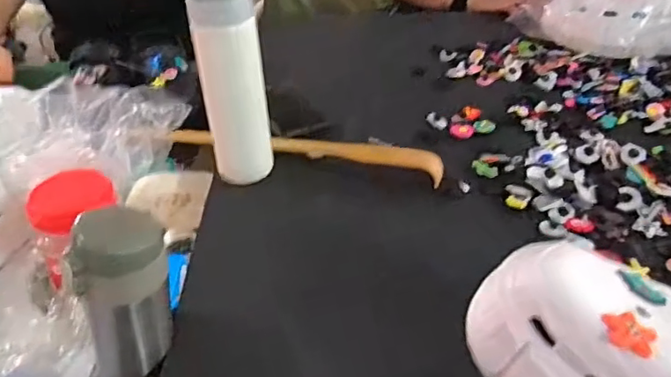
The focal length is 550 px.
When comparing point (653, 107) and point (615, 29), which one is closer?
point (653, 107)

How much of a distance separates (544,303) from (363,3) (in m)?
1.335

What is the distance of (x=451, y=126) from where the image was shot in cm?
70.9

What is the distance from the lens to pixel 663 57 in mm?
789

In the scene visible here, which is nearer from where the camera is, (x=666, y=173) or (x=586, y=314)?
(x=586, y=314)

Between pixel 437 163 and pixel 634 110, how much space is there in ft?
0.970

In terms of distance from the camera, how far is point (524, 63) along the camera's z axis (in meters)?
0.809

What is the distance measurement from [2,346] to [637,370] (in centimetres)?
50.2

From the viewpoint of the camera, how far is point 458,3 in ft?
3.589

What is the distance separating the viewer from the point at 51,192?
22.01 inches

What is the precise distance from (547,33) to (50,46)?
1.047 metres

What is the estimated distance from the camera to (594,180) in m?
0.604

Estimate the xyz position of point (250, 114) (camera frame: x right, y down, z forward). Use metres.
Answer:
(-0.091, -0.079, 0.580)

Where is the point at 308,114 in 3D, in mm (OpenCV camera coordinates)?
(-37, -102, 741)

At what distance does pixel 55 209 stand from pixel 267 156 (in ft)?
0.757

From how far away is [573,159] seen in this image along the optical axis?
24.81 inches

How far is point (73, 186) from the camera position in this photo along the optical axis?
0.567 m

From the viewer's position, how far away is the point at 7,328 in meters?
0.533

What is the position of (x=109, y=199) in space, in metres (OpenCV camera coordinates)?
(-0.243, 0.011, 0.584)

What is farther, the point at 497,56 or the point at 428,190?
the point at 497,56

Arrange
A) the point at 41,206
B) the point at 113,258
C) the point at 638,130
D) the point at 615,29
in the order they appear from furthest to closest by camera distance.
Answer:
the point at 615,29 > the point at 638,130 > the point at 41,206 > the point at 113,258

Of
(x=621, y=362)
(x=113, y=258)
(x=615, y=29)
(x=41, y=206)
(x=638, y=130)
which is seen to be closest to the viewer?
(x=621, y=362)

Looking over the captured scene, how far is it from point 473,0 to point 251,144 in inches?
25.04
